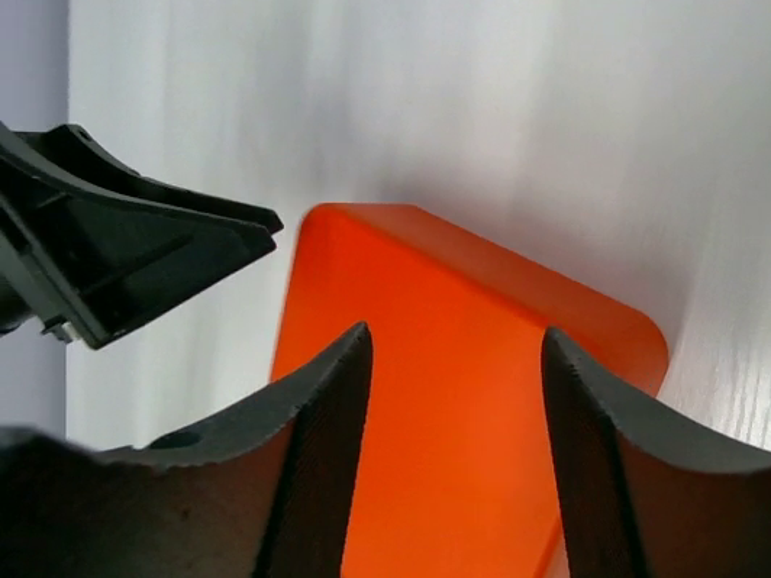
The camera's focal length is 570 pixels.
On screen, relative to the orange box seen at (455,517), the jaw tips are higher.
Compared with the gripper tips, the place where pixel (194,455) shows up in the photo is lower.
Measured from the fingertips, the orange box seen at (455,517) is 122 millimeters away.
